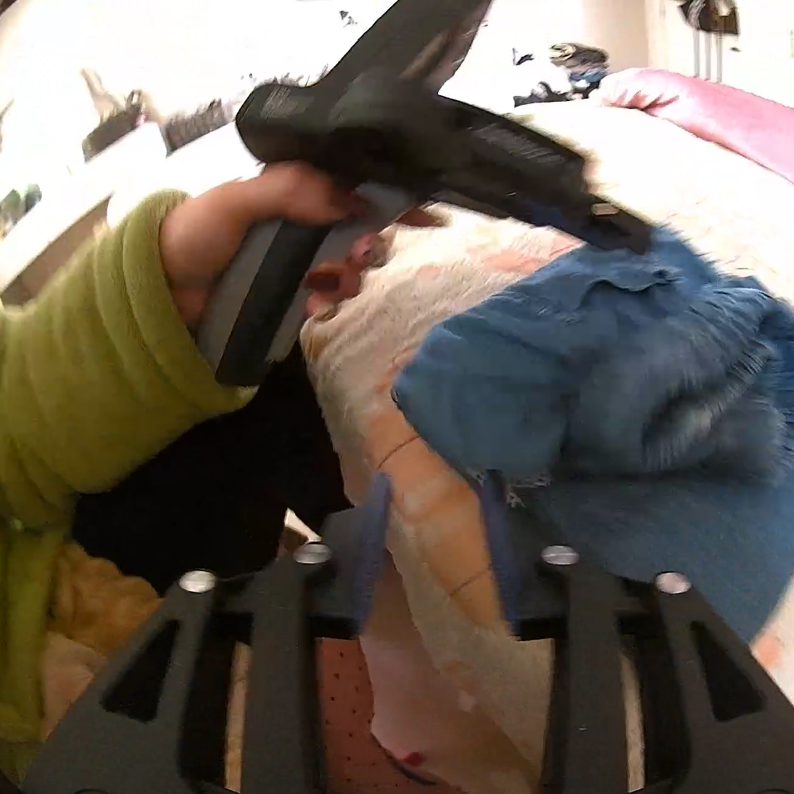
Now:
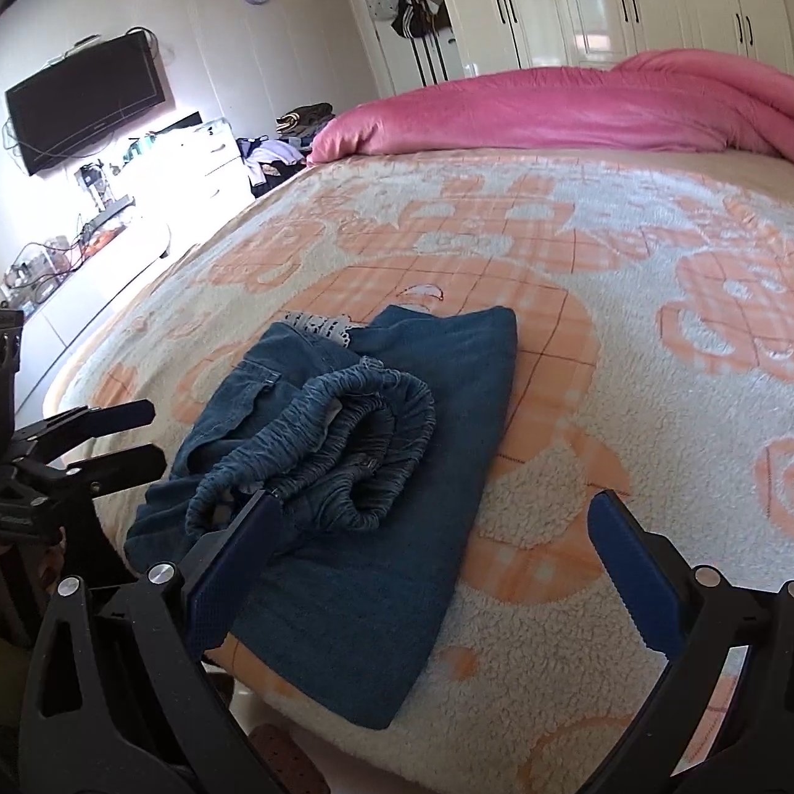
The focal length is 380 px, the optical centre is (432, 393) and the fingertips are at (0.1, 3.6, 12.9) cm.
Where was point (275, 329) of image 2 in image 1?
[664, 232]
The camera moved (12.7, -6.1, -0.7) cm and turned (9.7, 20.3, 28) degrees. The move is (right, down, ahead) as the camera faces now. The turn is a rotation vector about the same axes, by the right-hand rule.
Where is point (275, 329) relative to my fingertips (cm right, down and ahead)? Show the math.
Match in image 1: (664, 232)
Lens distortion: too large to triangulate
Depth by eye ~ 25.0 cm
Right of the camera ~ -11.1 cm
Down from the camera ~ -4.5 cm
Offset = (right, down, depth) - fingertips = (-11.1, -4.5, 25.0) - (0.1, 3.6, 12.9) = (-11.2, -8.1, 12.1) cm
Between the fingers? no
